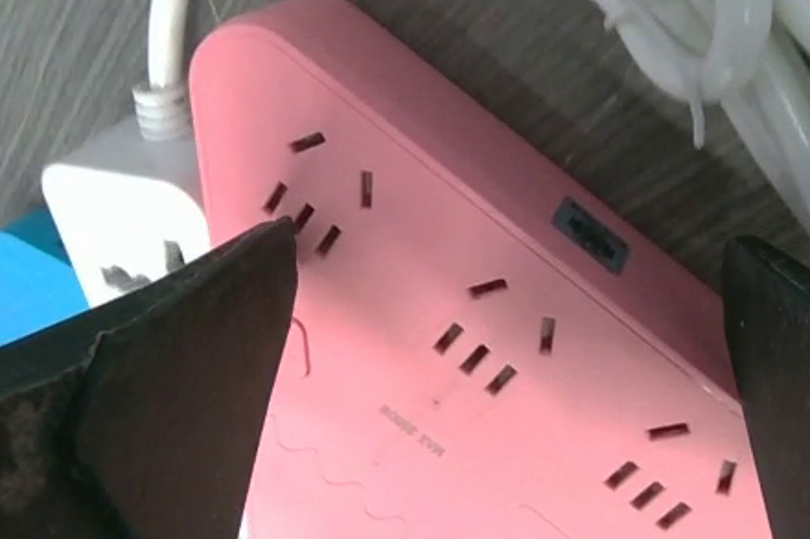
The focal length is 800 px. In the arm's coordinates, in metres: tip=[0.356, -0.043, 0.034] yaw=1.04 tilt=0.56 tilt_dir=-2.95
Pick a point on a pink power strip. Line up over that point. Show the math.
Pink power strip: at (505, 449)
Spot straight below the gripper: (507, 247)
Offset right in the image ≈ 0.004 m
Offset up in the image ≈ -0.039 m
Image right, in the arm's axes = (cos(yaw), sin(yaw)) = (cos(1.04), sin(1.04)) = (0.506, 0.862)
Image up, in the arm's axes = (-sin(yaw), cos(yaw)) = (-0.862, 0.506)
Move = offset right × image right + offset up × image up = 0.004 × (0.506, 0.862) + (-0.039) × (-0.862, 0.506) = (0.036, -0.016) m
Goal = tip + move = (0.356, -0.043) + (0.036, -0.016) = (0.392, -0.059) m
Distance to move = √(0.036² + (-0.016)²) = 0.039 m
Already lined up (within 0.02 m)? 0.039 ≥ 0.02, so no
